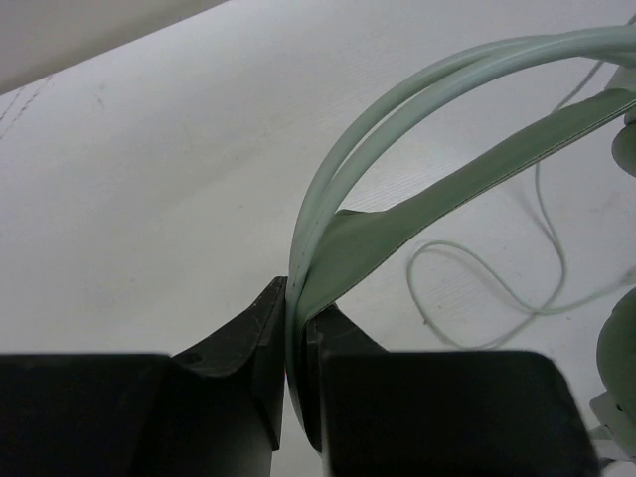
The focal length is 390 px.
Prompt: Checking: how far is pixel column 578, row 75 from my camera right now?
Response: 0.506 m

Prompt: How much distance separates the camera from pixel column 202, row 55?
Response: 0.504 m

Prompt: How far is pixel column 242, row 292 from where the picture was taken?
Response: 0.445 m

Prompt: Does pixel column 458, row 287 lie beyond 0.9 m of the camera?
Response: no

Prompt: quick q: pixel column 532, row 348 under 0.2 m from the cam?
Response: no

